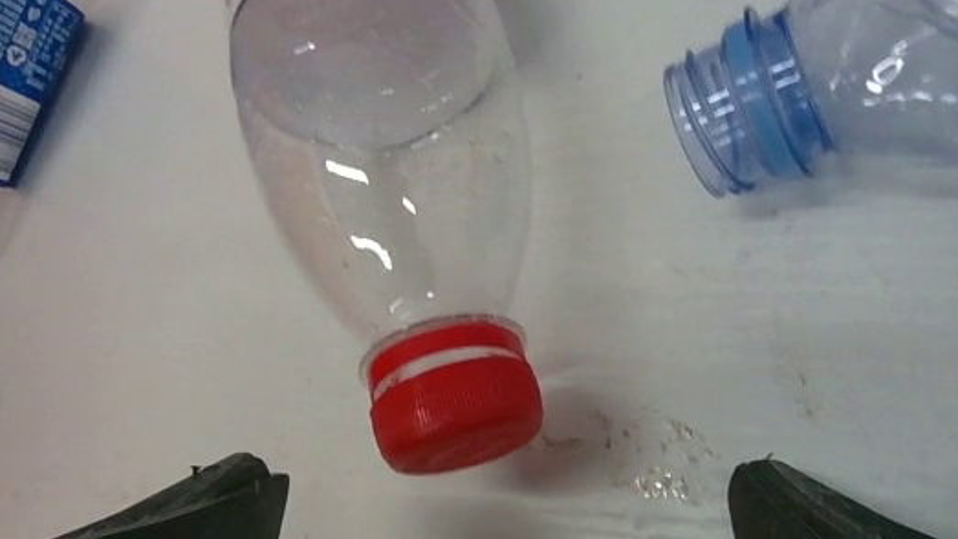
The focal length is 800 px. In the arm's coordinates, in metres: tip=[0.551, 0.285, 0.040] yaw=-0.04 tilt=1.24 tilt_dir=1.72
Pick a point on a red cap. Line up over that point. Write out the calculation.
Red cap: at (455, 382)
Where the gripper would land: (565, 495)
Gap right in the picture ≈ -0.002 m
Gap up in the picture ≈ 0.014 m
Picture right, in the arm's axes = (cos(yaw), sin(yaw)) = (cos(-0.04), sin(-0.04)) = (0.999, -0.040)
Picture up, in the arm's axes = (-sin(yaw), cos(yaw)) = (0.040, 0.999)
Move = gap right · picture right + gap up · picture up = -0.002 · (0.999, -0.040) + 0.014 · (0.040, 0.999) = (-0.001, 0.014) m
Target = tip + move = (0.551, 0.285) + (-0.001, 0.014) = (0.550, 0.299) m
Length of the move = √((-0.001)² + 0.014²) = 0.014 m
Lined up before the move (within 0.02 m)? 0.014 < 0.02, so yes
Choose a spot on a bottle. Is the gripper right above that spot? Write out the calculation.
Bottle: at (374, 66)
Where the gripper would land: (565, 495)
Gap right in the picture ≈ -0.018 m
Gap up in the picture ≈ 0.083 m
Picture right, in the arm's axes = (cos(yaw), sin(yaw)) = (cos(-0.04), sin(-0.04)) = (0.999, -0.040)
Picture up, in the arm's axes = (-sin(yaw), cos(yaw)) = (0.040, 0.999)
Move = gap right · picture right + gap up · picture up = -0.018 · (0.999, -0.040) + 0.083 · (0.040, 0.999) = (-0.015, 0.084) m
Target = tip + move = (0.551, 0.285) + (-0.015, 0.084) = (0.536, 0.369) m
Length of the move = √((-0.015)² + 0.084²) = 0.085 m
Lined up (within 0.02 m)? 0.085 ≥ 0.02, so no
